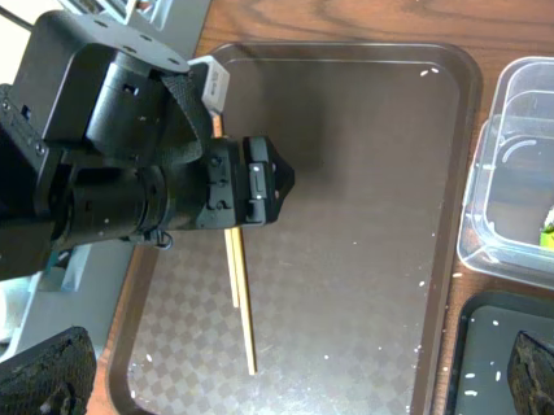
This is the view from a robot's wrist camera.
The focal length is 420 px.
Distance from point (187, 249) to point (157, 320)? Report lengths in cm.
7.7 cm
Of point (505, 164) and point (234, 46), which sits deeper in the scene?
Point (234, 46)
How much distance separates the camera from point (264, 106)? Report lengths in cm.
45.2 cm
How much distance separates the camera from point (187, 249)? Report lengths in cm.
43.8 cm
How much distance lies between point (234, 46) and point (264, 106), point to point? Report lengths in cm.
8.8 cm
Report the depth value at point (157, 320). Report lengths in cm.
42.7 cm
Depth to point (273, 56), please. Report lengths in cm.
46.4 cm
